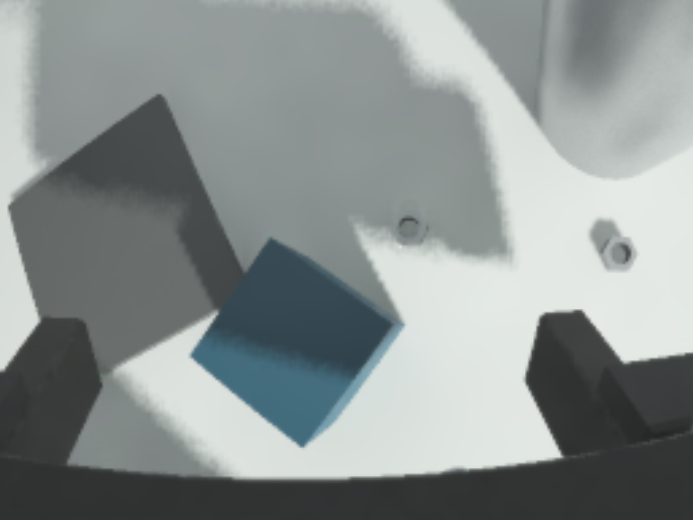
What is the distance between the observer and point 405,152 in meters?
0.160

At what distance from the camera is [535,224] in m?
0.150

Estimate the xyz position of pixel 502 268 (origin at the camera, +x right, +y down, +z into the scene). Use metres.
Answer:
(0.045, 0.003, 0.151)

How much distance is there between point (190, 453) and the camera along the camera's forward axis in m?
0.161

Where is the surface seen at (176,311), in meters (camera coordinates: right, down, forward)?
(-0.054, 0.017, 0.163)

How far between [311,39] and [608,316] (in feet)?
0.430

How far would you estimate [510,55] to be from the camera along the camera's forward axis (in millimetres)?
158

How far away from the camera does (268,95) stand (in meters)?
0.172

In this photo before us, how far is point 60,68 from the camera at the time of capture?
0.192m

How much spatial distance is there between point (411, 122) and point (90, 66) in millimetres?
132

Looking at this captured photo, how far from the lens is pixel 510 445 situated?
0.144m

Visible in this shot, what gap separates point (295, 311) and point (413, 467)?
0.063 meters

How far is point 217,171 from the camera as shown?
0.171m
